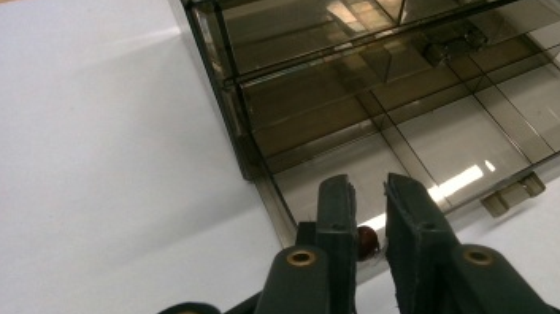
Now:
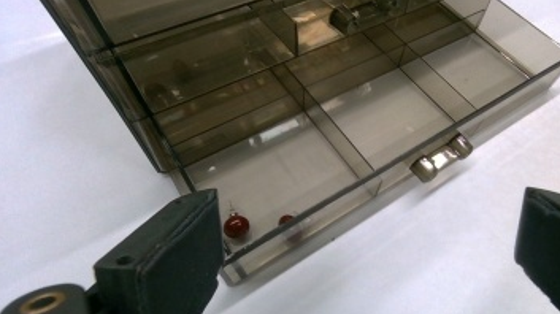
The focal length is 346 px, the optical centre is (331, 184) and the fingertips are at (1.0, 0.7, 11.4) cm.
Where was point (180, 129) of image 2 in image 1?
[271, 143]
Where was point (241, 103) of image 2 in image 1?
[328, 122]
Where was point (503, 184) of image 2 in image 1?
out of view
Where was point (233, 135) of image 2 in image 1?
[313, 150]
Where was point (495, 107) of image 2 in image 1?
out of view
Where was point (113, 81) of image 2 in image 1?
[229, 103]
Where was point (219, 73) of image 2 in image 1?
[315, 97]
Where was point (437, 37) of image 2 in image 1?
[513, 66]
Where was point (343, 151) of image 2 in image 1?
[417, 176]
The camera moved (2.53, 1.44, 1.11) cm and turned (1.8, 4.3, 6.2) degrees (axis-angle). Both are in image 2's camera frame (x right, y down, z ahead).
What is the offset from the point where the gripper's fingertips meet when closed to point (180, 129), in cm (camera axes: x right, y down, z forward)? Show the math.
In image 1: (271, 143)
Lens distortion: small
Without the rotation = (271, 143) rotated by (-1.8, -4.3, -6.2) degrees = (241, 162)
Parallax in x = 241 - 180 = 61 px
Pixels from centre = 241 - 331 = -90 px
Depth = (focal length × move right - pixels from centre × move ahead) / parallax = (346 × 2.53 - (-90) × 1.11) / 61 = (875.38 - (-99.9)) / 61 = 975.28 / 61 = 16.0 cm
Right of the camera = (x - centre x) × depth / focal length = (180 - 331) × 16.0 / 346 = -7.0 cm
Down from the camera = (y - centre y) × depth / focal length = (129 - 184) × 16.0 / 346 = -2.5 cm
Offset = (right, down, depth) - fingertips = (-7.0, -2.5, 16.0) - (1.0, 0.7, 11.4) = (-8.0, -3.2, 4.6) cm
If I closed now, would that point be between the fingertips? no
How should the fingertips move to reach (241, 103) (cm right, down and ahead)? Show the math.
In image 1: (328, 122)
Lens distortion: small
Without the rotation = (328, 122) rotated by (-1.8, -4.3, -6.2) degrees = (296, 135)
Parallax in x = 296 - 241 = 55 px
Pixels from centre = 296 - 331 = -35 px
Depth = (focal length × move right - pixels from centre × move ahead) / parallax = (346 × 2.53 - (-35) × 1.11) / 55 = (875.38 - (-38.85)) / 55 = 914.23 / 55 = 16.6 cm
Right of the camera = (x - centre x) × depth / focal length = (241 - 331) × 16.6 / 346 = -4.3 cm
Down from the camera = (y - centre y) × depth / focal length = (103 - 184) × 16.6 / 346 = -3.9 cm
Offset = (right, down, depth) - fingertips = (-4.3, -3.9, 16.6) - (1.0, 0.7, 11.4) = (-5.3, -4.6, 5.2) cm
If I closed now, would that point be between the fingertips? no
